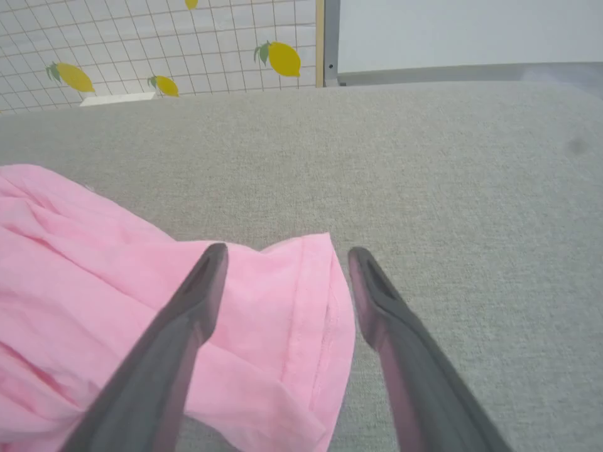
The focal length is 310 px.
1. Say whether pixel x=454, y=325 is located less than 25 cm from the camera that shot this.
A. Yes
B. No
A.
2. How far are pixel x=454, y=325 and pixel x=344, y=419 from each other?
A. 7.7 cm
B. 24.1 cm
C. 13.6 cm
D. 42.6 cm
A.
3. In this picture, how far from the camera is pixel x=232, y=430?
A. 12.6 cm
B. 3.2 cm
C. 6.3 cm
A.
